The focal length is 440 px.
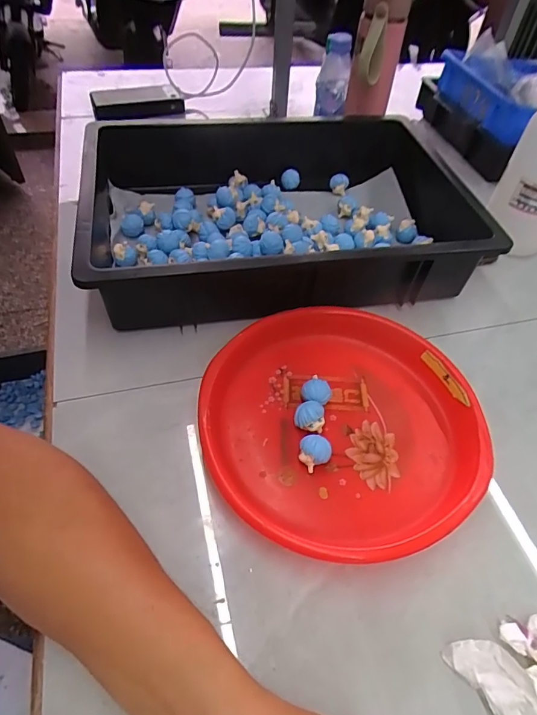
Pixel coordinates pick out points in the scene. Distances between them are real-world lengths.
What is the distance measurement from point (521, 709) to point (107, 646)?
260 mm

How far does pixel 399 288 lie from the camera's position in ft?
1.633

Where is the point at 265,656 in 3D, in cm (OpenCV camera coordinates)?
(-0.2, 20.7, 30.7)

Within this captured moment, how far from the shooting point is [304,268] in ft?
1.446

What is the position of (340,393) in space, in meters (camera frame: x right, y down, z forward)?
(0.072, 0.036, 0.445)

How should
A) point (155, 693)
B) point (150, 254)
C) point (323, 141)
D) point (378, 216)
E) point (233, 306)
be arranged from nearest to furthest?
point (155, 693) < point (233, 306) < point (150, 254) < point (378, 216) < point (323, 141)

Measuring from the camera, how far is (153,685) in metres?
0.238

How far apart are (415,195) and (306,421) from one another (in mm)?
389

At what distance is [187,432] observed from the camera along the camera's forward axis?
0.413 meters

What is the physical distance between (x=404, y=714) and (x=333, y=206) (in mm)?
604

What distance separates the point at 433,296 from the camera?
0.529 m

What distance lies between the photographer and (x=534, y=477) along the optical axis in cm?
40.0

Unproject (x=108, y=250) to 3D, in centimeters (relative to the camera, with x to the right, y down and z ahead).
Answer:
(-18.6, -12.5, 51.5)

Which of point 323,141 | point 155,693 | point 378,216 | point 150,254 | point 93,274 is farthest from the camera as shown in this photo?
point 323,141

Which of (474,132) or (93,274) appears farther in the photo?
(474,132)

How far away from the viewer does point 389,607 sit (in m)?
0.329

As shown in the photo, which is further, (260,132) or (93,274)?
(260,132)

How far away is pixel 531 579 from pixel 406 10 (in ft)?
2.246

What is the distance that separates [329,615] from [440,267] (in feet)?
1.163

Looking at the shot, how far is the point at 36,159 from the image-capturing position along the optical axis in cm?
206.2

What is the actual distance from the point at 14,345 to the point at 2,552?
1221mm

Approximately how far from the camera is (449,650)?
0.310 meters

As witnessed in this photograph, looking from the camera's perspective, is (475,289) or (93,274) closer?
(93,274)
